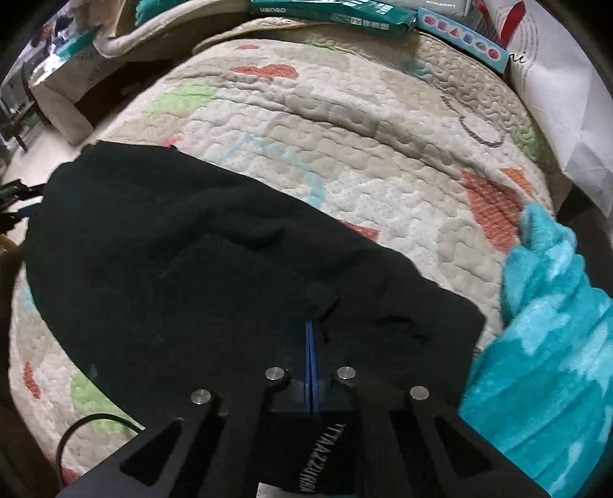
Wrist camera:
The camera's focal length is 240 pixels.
1. I want to know how far pixel (424, 112) is from the camera.
Options: 10.7 centimetres | 22.2 centimetres
22.2 centimetres
2. Checking: how far is pixel (435, 375) from my camera right now?
Options: 3.3 centimetres | 6.1 centimetres | 11.2 centimetres
11.2 centimetres
3. which is nearer, pixel (412, 117) or pixel (242, 240)
Options: pixel (412, 117) | pixel (242, 240)
pixel (242, 240)
4. Please report the distance between the lens and the pants at (172, 261).
Options: 6.6 centimetres | 27.9 centimetres | 13.6 centimetres
13.6 centimetres
5. the depth at pixel (311, 274)?
Options: 27.6 centimetres | 56.0 centimetres | 13.6 centimetres
13.6 centimetres
6. How far away does pixel (477, 300) sit from the point where this was shot?
Options: 7.3 centimetres | 15.6 centimetres
15.6 centimetres
